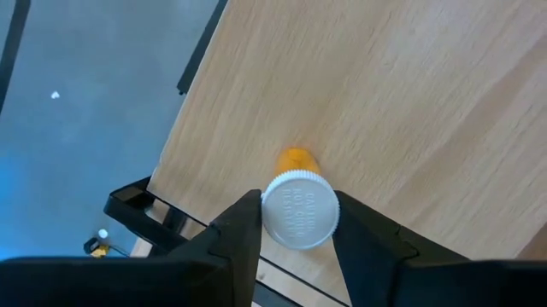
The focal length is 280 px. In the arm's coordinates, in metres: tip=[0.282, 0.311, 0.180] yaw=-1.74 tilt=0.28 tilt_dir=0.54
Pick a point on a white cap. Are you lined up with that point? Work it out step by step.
White cap: at (299, 210)
Where the gripper would land: (300, 203)
Offset right in the picture ≈ 0.002 m
Offset up in the picture ≈ 0.005 m (measured in the arm's xy plane; from this camera angle, the point appears below the landing spot)
Picture right, in the arm's axes = (cos(yaw), sin(yaw)) = (cos(-1.74), sin(-1.74)) = (-0.168, -0.986)
Picture up, in the arm's axes = (-sin(yaw), cos(yaw)) = (0.986, -0.168)
Move = offset right × picture right + offset up × picture up = 0.002 × (-0.168, -0.986) + 0.005 × (0.986, -0.168) = (0.005, -0.003) m
Target = tip + move = (0.282, 0.311) + (0.005, -0.003) = (0.287, 0.308) m
Length of the move = √(0.005² + (-0.003)²) = 0.006 m
Lined up (within 0.02 m)? 0.006 < 0.02, so yes
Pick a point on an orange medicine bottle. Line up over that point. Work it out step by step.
Orange medicine bottle: at (297, 159)
Where the gripper would land: (300, 203)
Offset right in the picture ≈ -0.005 m
Offset up in the picture ≈ 0.013 m
Picture right, in the arm's axes = (cos(yaw), sin(yaw)) = (cos(-1.74), sin(-1.74)) = (-0.168, -0.986)
Picture up, in the arm's axes = (-sin(yaw), cos(yaw)) = (0.986, -0.168)
Move = offset right × picture right + offset up × picture up = -0.005 × (-0.168, -0.986) + 0.013 × (0.986, -0.168) = (0.014, 0.003) m
Target = tip + move = (0.282, 0.311) + (0.014, 0.003) = (0.296, 0.314) m
Length of the move = √(0.014² + 0.003²) = 0.014 m
Lined up before the move (within 0.02 m)? 0.014 < 0.02, so yes
